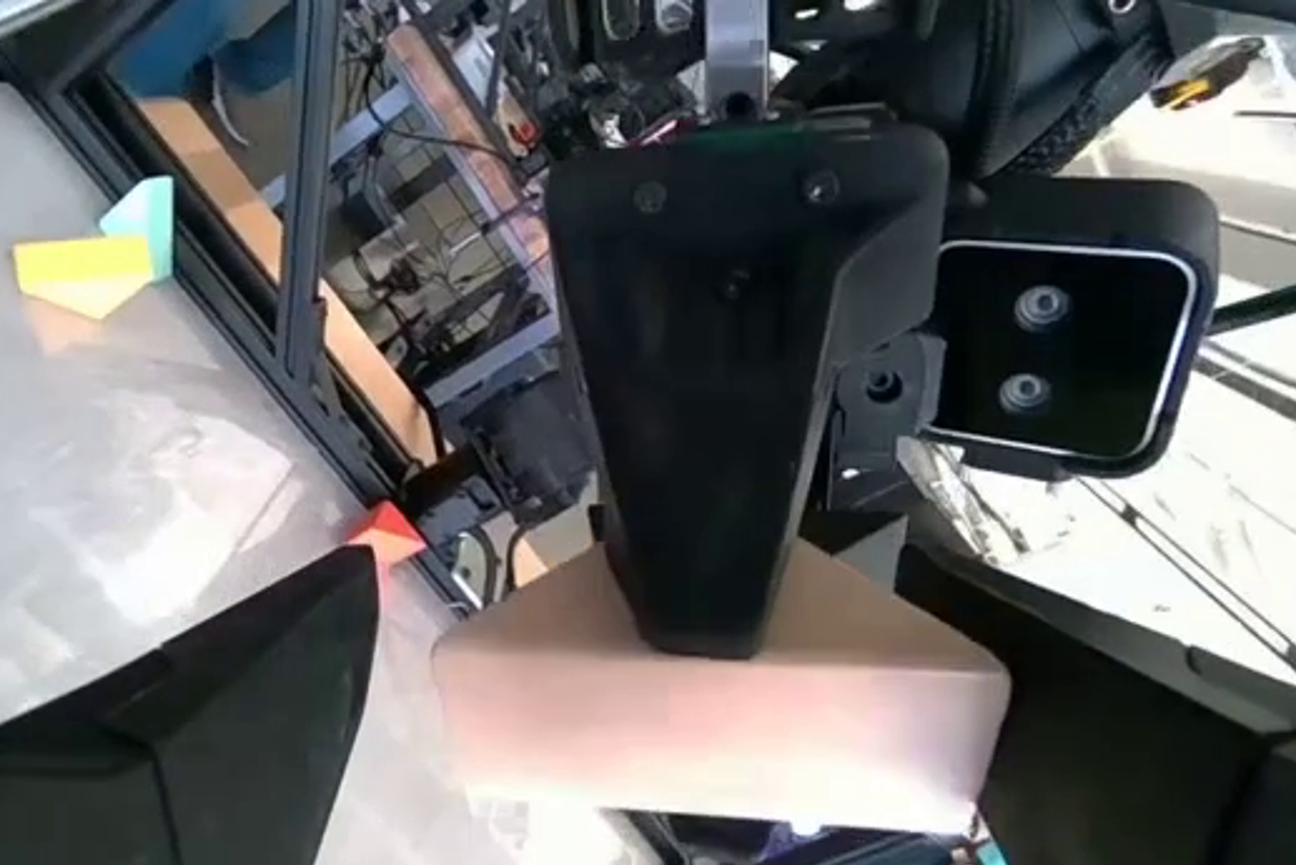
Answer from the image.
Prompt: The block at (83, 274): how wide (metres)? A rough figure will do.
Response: It's about 0.04 metres across.

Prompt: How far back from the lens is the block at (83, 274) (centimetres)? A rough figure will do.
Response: Its depth is about 40 centimetres.

